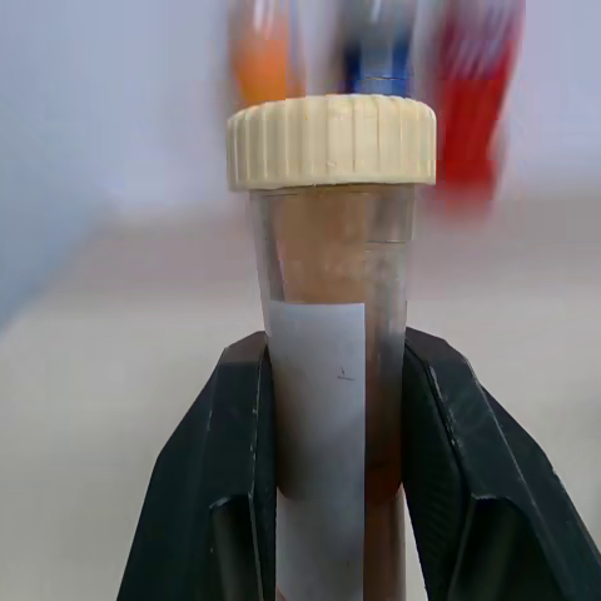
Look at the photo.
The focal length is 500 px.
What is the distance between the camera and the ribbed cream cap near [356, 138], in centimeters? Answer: about 6.6 centimeters
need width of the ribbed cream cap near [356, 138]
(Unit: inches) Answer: about 0.5 inches
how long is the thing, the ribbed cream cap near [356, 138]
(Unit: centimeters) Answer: about 3.2 centimeters
